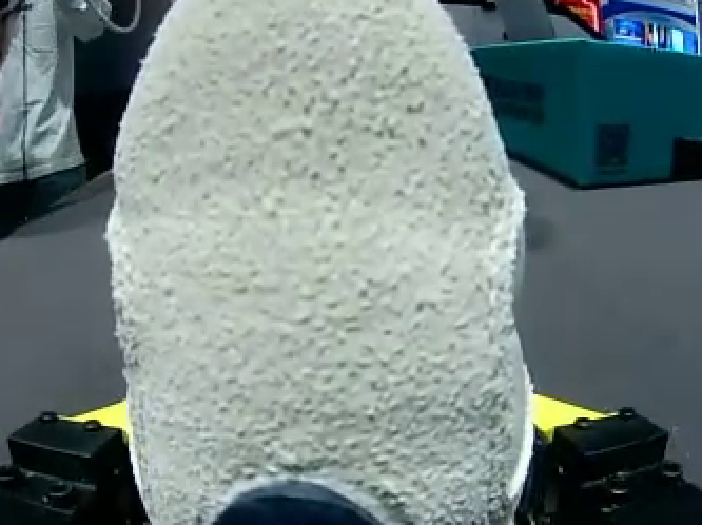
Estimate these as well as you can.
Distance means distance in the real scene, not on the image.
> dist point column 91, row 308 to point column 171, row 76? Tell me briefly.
Approximately 0.226 metres.
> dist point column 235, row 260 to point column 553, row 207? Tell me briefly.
Approximately 0.339 metres.
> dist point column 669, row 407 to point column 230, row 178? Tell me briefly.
Approximately 0.167 metres.
